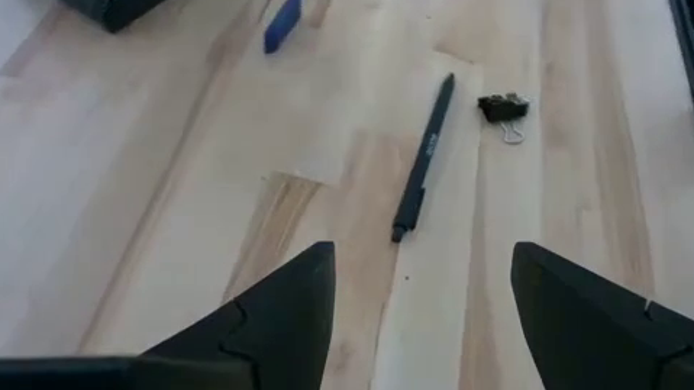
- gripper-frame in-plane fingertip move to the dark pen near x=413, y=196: right 8 millimeters; down 55 millimeters
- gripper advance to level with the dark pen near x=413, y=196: 177 millimeters
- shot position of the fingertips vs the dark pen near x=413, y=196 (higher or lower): lower
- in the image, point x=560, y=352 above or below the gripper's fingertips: below
